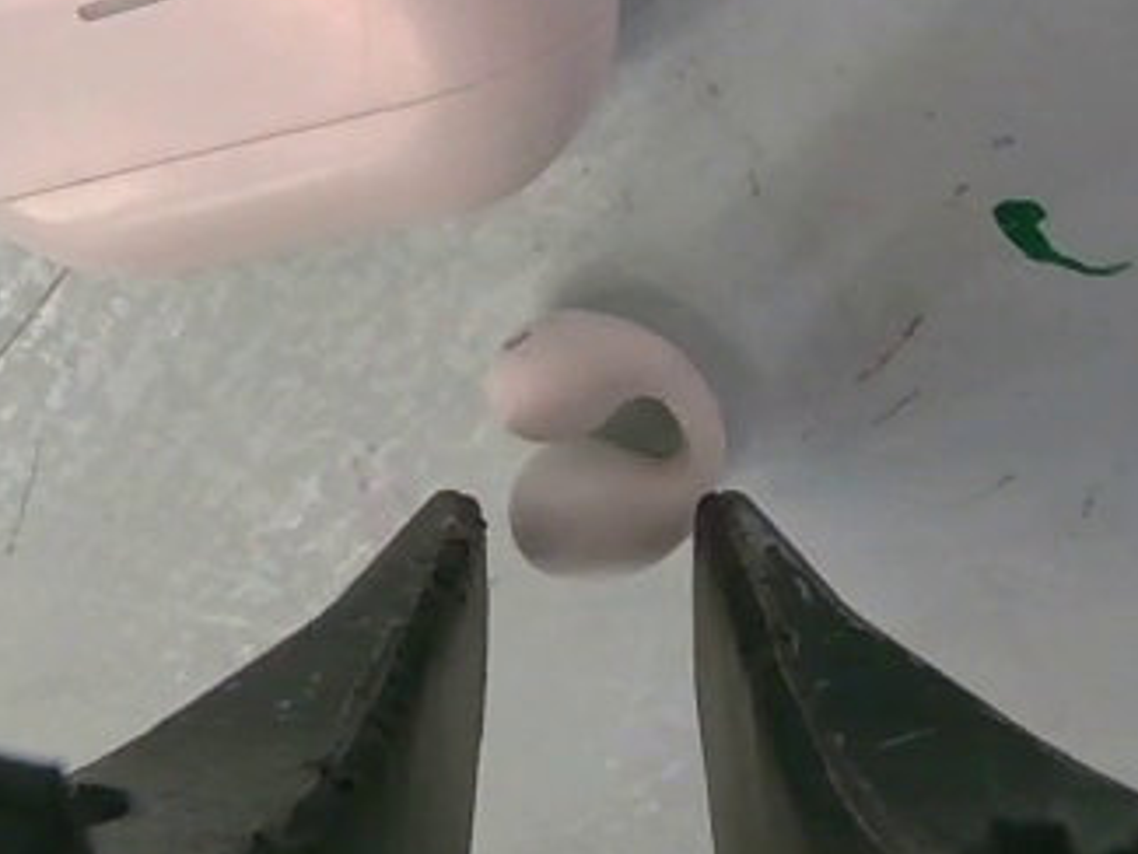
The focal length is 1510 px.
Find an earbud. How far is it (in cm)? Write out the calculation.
Pixel: (604, 502)
Edge pixels: (589, 313), (633, 569)
Size in the image = sqrt((633 - 589)**2 + (569 - 313)**2) = 260 px
True size ~ 2.6 cm
Depth = focal length * true size / size in the image = 1510 * 2.6 / 260 = 15.1 cm
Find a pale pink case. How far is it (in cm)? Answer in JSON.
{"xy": [253, 5], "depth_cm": 11.4}
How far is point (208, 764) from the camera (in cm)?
8.1
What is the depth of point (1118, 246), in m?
0.13
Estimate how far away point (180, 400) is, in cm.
17.3
